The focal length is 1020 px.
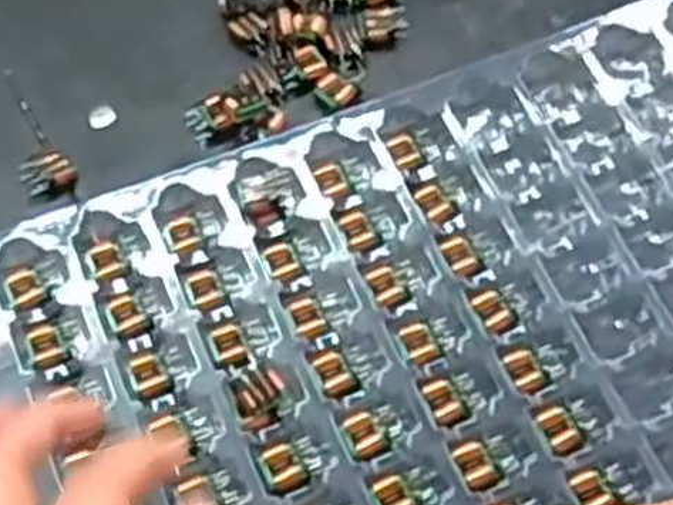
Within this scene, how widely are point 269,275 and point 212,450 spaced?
6.9 cm

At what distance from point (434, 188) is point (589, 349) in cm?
8.3

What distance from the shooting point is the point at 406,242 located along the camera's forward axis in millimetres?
380

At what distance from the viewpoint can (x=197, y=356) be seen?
35.1 centimetres

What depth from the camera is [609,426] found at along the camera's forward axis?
34.9 centimetres

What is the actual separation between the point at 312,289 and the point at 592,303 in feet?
0.329

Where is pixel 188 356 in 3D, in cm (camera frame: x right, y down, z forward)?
(-5.2, 3.7, 35.5)

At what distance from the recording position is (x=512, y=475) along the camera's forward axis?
34.1 cm

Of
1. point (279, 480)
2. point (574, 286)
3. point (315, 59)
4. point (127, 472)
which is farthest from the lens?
point (315, 59)

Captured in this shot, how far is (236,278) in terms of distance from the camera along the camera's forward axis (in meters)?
0.375

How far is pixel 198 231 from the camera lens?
0.378 m

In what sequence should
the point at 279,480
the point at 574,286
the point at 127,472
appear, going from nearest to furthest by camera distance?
the point at 127,472
the point at 279,480
the point at 574,286

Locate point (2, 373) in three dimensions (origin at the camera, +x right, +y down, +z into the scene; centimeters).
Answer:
(-11.5, 4.2, 34.1)

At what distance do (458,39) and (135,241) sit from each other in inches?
6.48

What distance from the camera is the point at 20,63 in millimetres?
422

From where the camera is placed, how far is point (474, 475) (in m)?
0.344

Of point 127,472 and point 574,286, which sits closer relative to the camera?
point 127,472

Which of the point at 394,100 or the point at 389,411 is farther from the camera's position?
the point at 394,100

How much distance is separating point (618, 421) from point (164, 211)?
0.177 metres

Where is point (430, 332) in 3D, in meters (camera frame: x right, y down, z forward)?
(0.033, 0.029, 0.366)

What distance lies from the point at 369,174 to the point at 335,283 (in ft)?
0.156

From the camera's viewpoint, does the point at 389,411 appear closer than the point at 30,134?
Yes

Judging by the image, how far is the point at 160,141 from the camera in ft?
1.335
